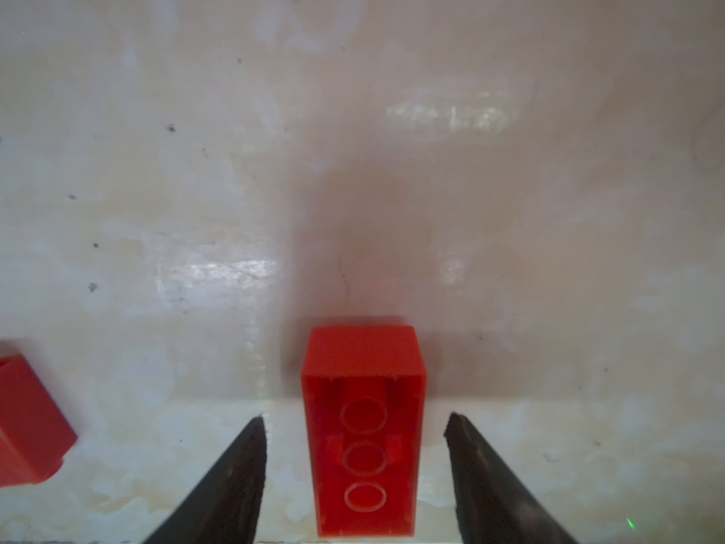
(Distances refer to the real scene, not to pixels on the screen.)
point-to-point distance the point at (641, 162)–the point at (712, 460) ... 126 mm.
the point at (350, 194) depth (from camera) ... 83 mm.
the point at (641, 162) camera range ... 81 mm.
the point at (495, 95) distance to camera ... 74 mm.
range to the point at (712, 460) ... 128 mm.
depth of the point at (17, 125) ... 74 mm.
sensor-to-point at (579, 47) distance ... 71 mm.
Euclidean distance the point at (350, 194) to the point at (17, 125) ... 87 mm.
